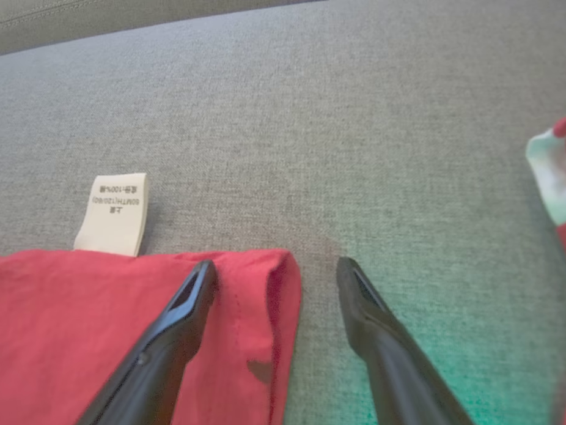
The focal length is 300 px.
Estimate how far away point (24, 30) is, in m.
0.353
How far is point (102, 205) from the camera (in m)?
0.118
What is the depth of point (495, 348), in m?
0.085
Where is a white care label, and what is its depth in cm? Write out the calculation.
Location: (114, 214)
Edges: (107, 251), (116, 175)
Span in the image = sqrt((116 - 107)^2 + (251 - 175)^2) = 77 px
Real span: about 3.1 cm
Depth = focal length * real span / span in the image = 300 * 3.1 / 77 = 12.1 cm
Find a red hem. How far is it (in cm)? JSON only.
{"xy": [67, 257], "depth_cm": 11.4}
